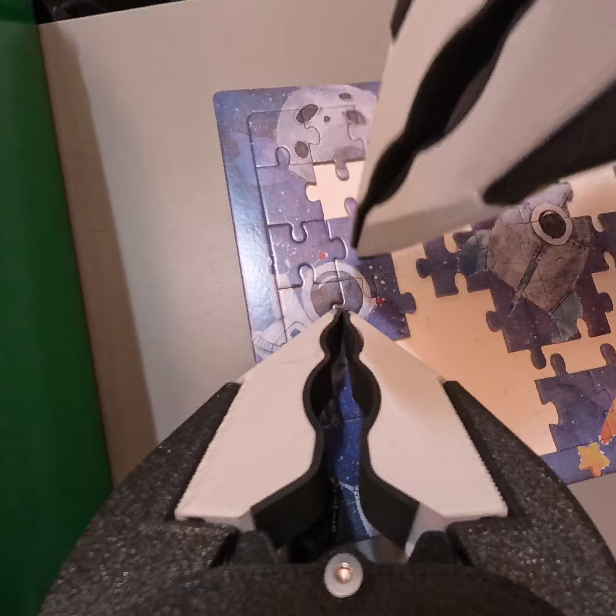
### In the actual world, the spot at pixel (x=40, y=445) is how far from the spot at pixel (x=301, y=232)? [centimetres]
12.2 cm

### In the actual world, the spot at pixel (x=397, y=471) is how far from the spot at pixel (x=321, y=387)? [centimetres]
3.8 cm

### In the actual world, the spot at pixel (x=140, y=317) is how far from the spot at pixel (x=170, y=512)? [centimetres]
10.9 cm

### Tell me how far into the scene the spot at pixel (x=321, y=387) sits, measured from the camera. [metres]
0.100 m

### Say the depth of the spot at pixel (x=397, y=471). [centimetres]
6.6 cm

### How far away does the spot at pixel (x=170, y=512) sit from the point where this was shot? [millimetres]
63 mm

